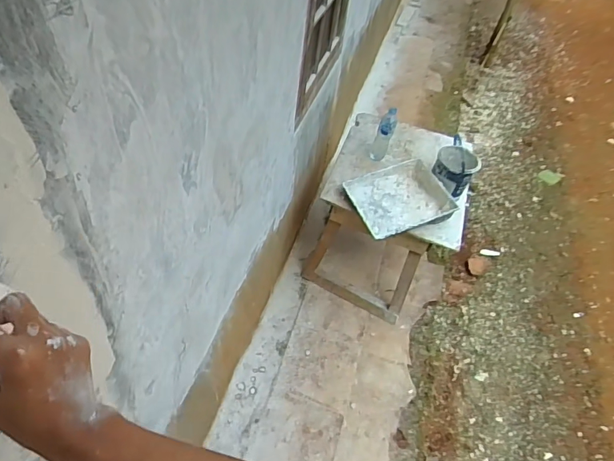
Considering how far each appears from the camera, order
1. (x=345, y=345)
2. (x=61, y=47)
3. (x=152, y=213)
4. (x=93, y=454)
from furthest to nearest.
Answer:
1. (x=345, y=345)
2. (x=152, y=213)
3. (x=61, y=47)
4. (x=93, y=454)

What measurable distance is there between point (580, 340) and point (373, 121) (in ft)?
4.874

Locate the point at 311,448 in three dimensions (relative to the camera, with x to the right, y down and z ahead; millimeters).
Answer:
(14, 786, 1552)

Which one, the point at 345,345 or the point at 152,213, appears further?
the point at 345,345

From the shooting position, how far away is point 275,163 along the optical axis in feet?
4.482

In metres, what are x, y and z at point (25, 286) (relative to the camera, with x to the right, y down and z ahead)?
(-0.293, 0.058, 0.432)

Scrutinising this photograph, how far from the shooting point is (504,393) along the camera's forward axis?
1.985 metres

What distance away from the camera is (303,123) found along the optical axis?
65.52 inches

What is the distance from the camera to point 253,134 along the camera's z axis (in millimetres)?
1058

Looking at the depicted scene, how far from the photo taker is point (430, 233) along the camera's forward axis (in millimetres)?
1686

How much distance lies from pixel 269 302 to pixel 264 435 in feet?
1.915

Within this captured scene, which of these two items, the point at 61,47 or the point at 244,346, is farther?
the point at 244,346

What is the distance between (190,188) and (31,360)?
1.653 feet

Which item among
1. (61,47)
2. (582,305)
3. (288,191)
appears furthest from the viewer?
(582,305)

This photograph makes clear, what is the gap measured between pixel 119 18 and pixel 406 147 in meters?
1.697

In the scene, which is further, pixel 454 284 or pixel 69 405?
pixel 454 284

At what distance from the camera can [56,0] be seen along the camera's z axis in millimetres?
387

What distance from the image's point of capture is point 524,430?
1.863 metres

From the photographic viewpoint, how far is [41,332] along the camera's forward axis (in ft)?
1.090

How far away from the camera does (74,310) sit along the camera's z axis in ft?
1.748

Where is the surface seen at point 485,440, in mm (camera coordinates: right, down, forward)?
(726, 862, 1822)

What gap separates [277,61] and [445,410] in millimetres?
1572

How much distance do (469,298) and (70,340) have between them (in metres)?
2.254
